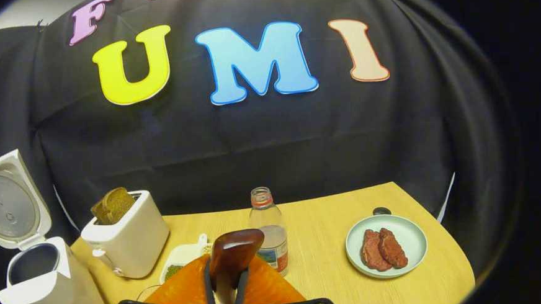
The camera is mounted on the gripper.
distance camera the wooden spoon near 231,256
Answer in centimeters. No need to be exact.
9 centimeters
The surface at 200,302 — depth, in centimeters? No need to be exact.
6 centimeters
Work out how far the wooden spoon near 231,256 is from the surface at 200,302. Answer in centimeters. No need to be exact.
3 centimeters
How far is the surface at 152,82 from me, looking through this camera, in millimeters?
550 millimeters
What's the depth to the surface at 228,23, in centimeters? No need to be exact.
55 centimeters
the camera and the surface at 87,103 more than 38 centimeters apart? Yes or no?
Yes
